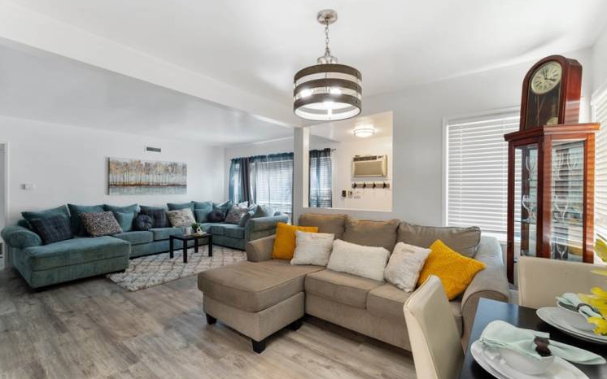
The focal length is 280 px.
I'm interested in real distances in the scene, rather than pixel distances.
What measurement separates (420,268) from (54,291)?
427cm

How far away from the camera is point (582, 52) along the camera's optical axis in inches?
92.6

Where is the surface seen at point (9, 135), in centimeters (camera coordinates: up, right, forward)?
(86, -469, 453)

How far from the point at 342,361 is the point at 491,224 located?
199 centimetres

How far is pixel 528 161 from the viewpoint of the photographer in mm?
2165

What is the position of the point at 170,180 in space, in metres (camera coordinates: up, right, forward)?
(0.22, -3.14, 6.67)

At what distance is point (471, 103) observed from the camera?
113 inches

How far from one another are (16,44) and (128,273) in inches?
127

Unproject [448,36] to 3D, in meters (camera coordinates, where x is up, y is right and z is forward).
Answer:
(1.17, 1.11, 2.18)

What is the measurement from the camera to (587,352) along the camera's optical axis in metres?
0.85

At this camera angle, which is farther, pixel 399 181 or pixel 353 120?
pixel 353 120

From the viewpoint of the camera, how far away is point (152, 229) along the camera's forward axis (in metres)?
5.42

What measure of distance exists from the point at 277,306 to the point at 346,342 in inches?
25.7

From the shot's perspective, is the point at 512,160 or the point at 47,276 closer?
the point at 512,160

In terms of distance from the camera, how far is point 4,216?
4622 millimetres

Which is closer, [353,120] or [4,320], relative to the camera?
[4,320]

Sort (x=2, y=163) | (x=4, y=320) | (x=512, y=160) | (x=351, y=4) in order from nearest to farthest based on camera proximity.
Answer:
1. (x=351, y=4)
2. (x=512, y=160)
3. (x=4, y=320)
4. (x=2, y=163)

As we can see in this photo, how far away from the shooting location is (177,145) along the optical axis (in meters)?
6.84

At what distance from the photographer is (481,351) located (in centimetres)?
86

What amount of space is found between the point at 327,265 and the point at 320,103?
1671 mm

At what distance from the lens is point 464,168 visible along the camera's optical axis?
9.69 ft

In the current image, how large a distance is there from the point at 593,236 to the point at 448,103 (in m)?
1.70

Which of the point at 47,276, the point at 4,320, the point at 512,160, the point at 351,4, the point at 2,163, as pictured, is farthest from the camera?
the point at 2,163
